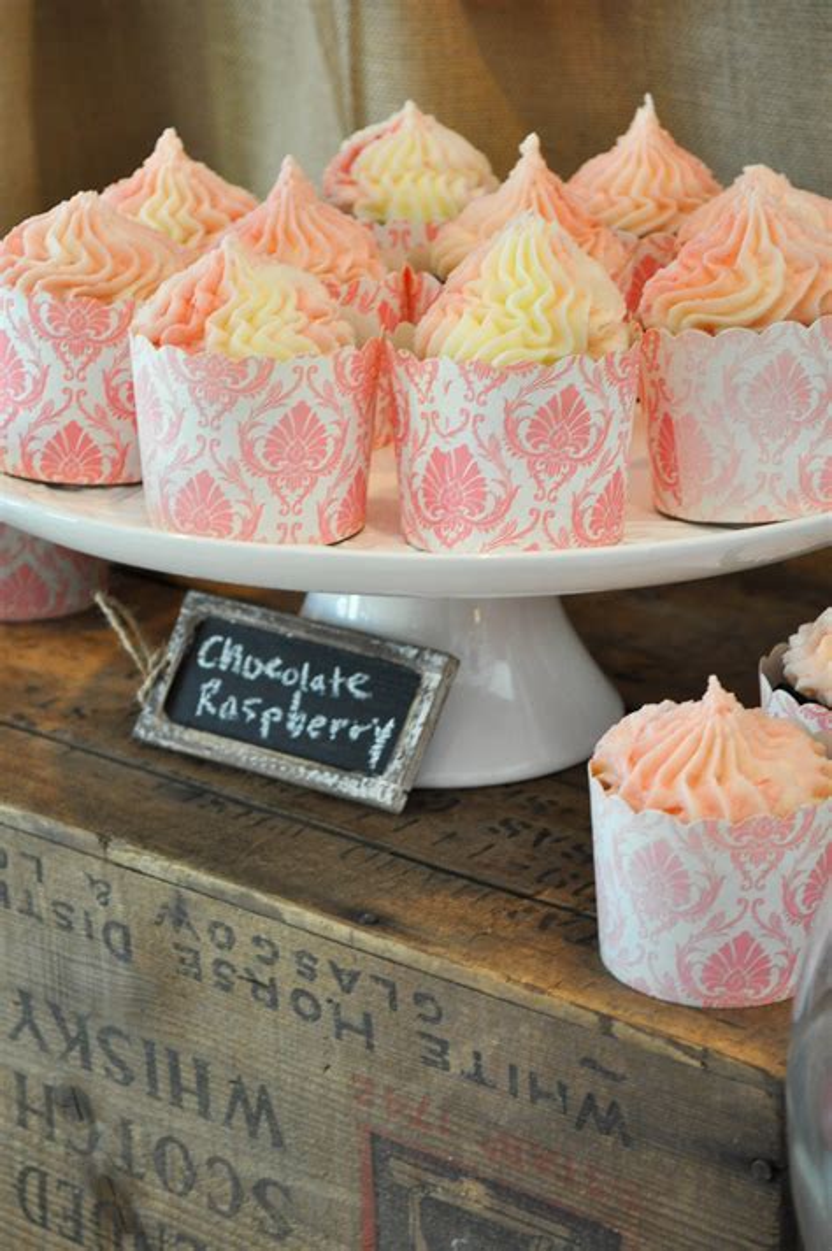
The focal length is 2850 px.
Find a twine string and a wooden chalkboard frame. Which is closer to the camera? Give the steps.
Twine string: pixel (132, 643), depth ~ 89.1 cm
Wooden chalkboard frame: pixel (292, 764), depth ~ 78.6 cm
Comparison: 78.6 < 89.1
Closer: wooden chalkboard frame
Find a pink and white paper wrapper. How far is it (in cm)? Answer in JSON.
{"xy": [255, 443], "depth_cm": 71.8}
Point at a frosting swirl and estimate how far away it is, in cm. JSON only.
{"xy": [525, 300], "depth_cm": 70.9}
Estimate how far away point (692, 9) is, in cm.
91.1
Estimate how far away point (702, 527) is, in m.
0.740
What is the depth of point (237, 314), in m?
0.720
